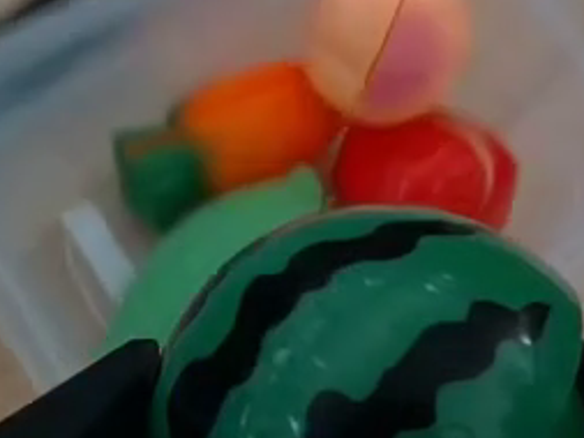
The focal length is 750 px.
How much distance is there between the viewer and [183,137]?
23.6 centimetres

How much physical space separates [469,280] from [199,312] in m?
0.03

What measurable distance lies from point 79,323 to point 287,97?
0.331ft

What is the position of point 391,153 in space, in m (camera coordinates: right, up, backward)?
(0.031, 0.020, -0.233)

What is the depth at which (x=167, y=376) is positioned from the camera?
0.09m

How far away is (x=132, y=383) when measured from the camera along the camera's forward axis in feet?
0.29

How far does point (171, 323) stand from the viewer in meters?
0.20

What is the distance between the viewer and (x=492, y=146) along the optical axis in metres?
0.23

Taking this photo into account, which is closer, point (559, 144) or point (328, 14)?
point (328, 14)

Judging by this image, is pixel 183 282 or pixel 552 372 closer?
pixel 552 372

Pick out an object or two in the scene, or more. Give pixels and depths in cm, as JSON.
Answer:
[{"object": "orange carrot", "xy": [252, 125], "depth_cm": 23.4}, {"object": "dark-striped green toy watermelon", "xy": [365, 418], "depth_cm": 7.2}]

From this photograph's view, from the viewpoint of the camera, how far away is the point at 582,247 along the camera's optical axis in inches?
11.53

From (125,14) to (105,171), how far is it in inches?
3.01

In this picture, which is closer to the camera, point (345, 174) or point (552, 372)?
point (552, 372)

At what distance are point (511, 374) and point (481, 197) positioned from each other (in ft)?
0.53

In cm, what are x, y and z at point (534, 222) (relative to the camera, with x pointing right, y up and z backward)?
(9.5, -0.2, -29.2)

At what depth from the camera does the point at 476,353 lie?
75mm

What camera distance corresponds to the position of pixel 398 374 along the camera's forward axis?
0.07m
